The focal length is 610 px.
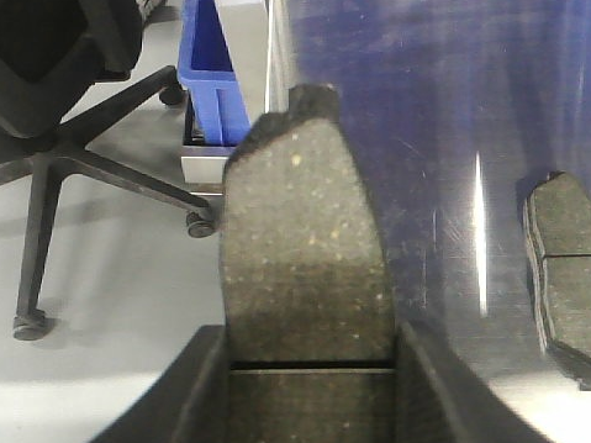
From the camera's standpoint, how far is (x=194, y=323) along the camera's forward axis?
1113 millimetres

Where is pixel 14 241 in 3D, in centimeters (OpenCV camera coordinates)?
(-55.3, 3.9, 123.4)

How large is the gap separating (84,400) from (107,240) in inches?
12.03

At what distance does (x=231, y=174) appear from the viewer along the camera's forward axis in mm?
116

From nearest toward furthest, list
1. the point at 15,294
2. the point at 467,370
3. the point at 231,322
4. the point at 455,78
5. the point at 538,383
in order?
the point at 467,370 < the point at 231,322 < the point at 538,383 < the point at 455,78 < the point at 15,294

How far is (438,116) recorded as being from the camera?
0.366 m

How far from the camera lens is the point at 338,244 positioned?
0.367ft

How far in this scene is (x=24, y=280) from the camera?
42.28 inches

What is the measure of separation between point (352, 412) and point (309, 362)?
0.012m

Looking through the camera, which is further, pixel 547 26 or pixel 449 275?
pixel 547 26

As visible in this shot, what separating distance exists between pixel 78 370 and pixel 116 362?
0.067m

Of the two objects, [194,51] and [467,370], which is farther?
[194,51]

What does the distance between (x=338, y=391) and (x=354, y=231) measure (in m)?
0.029

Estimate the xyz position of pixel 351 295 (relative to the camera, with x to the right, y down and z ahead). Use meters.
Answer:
(0.010, 0.013, 0.111)

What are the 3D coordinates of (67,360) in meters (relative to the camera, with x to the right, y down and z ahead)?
(-0.403, 0.246, 1.106)

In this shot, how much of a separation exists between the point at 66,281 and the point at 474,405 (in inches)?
46.72

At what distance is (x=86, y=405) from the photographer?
1.064 metres

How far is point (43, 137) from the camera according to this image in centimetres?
86.3

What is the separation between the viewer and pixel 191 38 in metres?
0.843

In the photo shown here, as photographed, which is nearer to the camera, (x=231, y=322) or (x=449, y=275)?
(x=231, y=322)

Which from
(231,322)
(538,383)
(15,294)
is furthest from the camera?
(15,294)

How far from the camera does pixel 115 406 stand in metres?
1.058

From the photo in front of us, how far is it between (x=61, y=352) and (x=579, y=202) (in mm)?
1007
